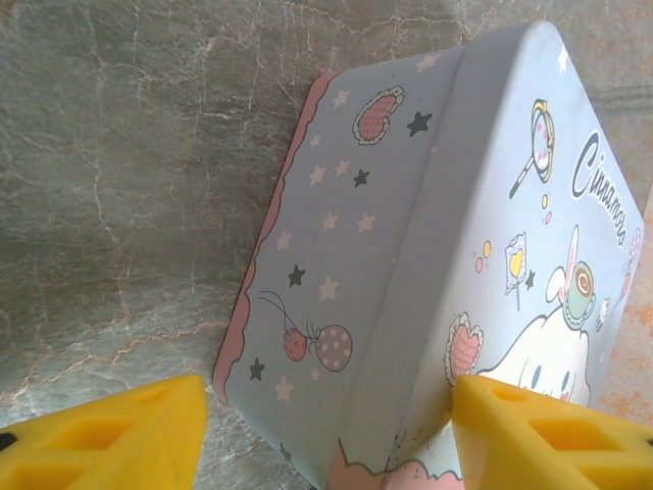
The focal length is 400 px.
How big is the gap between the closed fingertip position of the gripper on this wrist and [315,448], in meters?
0.013

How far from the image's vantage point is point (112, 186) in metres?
0.105

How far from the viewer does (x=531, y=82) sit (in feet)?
0.291

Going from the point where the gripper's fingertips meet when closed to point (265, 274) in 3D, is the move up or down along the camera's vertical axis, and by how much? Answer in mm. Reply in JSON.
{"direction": "up", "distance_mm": 26}

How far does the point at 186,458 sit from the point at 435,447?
0.179 ft

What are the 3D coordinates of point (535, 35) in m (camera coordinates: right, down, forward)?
(0.046, -0.046, 0.086)

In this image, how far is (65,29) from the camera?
92 mm

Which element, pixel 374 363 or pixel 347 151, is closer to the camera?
pixel 374 363

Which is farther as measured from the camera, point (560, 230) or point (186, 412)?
point (560, 230)

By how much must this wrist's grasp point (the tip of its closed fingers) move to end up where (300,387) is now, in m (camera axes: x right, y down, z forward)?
(-0.007, 0.002, 0.010)

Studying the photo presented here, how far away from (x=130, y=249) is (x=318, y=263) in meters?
0.052

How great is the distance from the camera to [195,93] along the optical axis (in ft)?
0.376

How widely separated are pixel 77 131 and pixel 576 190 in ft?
0.454

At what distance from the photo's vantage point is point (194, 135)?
0.383 feet

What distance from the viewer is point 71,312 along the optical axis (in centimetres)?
10.4

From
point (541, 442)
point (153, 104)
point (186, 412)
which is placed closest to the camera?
point (541, 442)

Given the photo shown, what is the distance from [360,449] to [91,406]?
0.178 ft

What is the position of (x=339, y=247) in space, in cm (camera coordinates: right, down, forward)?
(0.5, 0.0, 10.8)

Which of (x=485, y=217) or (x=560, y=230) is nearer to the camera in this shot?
(x=485, y=217)

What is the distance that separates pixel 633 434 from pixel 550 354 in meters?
0.071

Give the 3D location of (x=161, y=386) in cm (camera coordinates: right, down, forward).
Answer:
(-3.3, 2.9, 8.3)

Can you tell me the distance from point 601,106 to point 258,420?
1.310 ft

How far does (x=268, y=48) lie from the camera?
12.8cm

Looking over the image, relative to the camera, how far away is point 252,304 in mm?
128

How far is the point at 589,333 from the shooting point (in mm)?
157

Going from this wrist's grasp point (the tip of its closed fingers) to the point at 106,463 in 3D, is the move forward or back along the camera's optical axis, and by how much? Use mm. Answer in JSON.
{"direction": "back", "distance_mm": 36}

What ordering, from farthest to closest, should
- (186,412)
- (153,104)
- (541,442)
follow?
(153,104), (186,412), (541,442)
